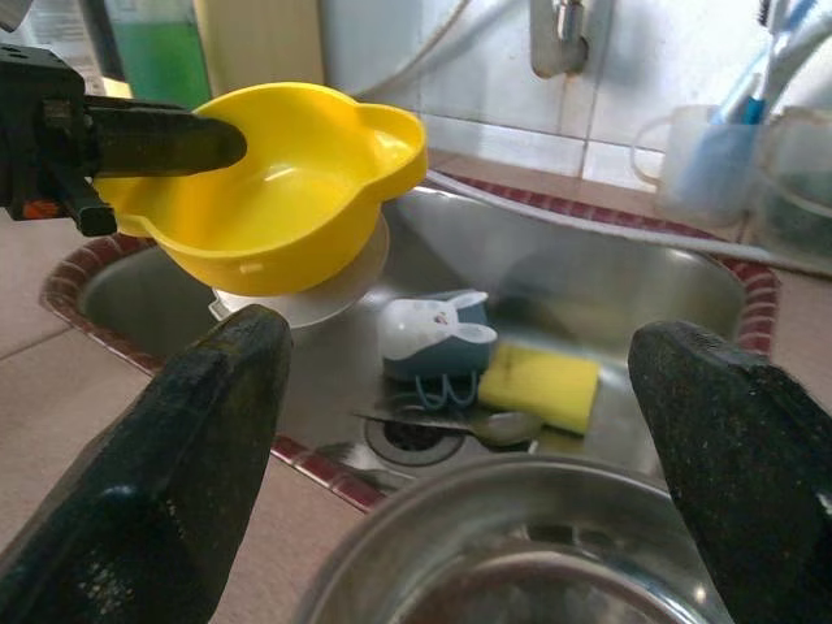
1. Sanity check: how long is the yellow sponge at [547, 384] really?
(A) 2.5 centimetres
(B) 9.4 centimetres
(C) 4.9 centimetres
(B) 9.4 centimetres
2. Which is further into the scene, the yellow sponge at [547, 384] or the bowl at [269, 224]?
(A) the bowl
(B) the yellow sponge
(B) the yellow sponge
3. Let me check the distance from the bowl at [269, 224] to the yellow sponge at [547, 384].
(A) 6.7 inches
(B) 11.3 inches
(B) 11.3 inches
